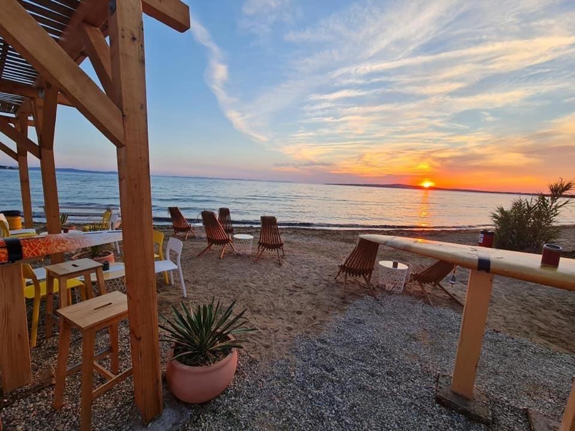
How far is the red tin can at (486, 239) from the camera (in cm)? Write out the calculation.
Endpoints: (486, 229), (486, 247)
True span ≈ 17.1 cm
Apparent span = 247 − 229 = 18 px
Focal length ≈ 230 px
Depth = focal length × true span ÷ apparent span = 230 × 17.1 ÷ 18 = 218.5 cm
